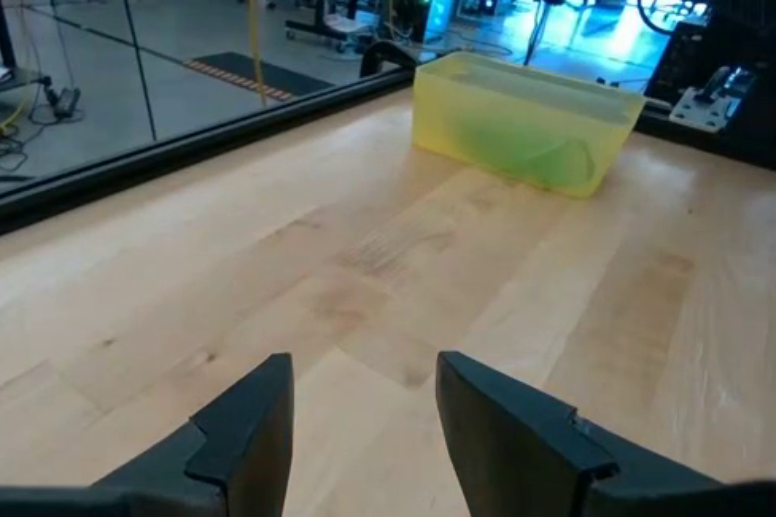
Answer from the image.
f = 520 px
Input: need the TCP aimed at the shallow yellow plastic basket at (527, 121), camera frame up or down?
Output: up
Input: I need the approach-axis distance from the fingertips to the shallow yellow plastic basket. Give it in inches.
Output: 13.7 inches
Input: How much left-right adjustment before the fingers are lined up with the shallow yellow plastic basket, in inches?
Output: right: 6.4 inches
